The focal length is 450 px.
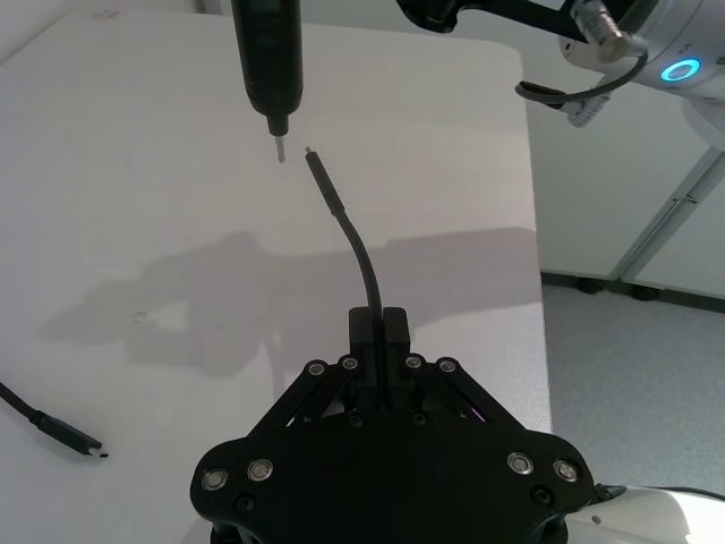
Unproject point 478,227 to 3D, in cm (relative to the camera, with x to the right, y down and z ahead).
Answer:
(8.2, -3.3, 31.1)

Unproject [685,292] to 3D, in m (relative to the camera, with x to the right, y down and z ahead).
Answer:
(0.983, 0.058, 1.336)

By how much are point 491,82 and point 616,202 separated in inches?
30.08

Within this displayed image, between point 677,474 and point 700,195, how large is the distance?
635 mm

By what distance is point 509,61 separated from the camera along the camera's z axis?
446 mm

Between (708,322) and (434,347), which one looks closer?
(434,347)

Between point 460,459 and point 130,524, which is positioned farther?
point 130,524

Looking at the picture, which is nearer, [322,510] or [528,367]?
[322,510]

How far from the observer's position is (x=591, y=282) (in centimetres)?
130.4

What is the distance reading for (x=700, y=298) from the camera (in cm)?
132.3

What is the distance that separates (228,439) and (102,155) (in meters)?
0.250

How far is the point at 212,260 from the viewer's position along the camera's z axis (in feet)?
0.933

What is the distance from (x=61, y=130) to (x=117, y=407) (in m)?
0.256

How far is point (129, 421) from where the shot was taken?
22.2 cm

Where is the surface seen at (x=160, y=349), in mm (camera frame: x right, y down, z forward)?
(-112, 42, 246)

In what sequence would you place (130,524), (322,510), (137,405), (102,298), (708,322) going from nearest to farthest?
(322,510)
(130,524)
(137,405)
(102,298)
(708,322)

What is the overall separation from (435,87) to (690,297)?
131.7 cm

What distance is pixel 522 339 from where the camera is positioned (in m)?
0.260

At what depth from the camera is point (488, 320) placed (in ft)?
0.875

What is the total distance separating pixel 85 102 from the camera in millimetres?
383

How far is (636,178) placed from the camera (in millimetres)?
964

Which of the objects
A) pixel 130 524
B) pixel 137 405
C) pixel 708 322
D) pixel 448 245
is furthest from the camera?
pixel 708 322

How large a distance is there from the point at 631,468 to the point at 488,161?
3.294ft
